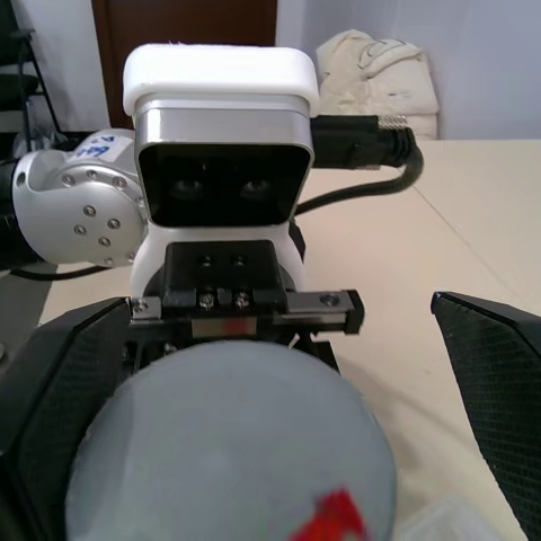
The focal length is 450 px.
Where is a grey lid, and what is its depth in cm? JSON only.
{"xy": [219, 444], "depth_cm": 6.3}
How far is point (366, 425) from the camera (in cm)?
7.2
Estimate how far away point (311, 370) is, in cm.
7.9
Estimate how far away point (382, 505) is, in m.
0.064
